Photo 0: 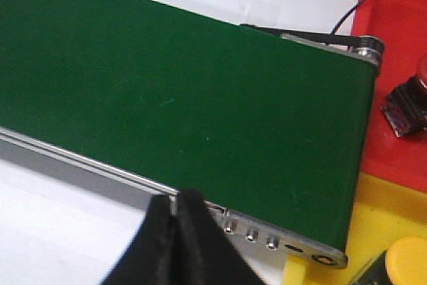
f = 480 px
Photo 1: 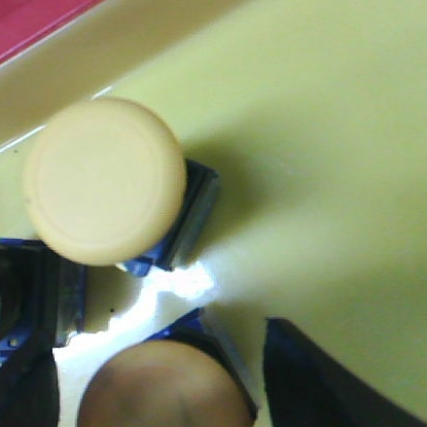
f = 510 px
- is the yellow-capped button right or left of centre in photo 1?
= left
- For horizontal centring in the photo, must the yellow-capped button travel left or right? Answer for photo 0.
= left
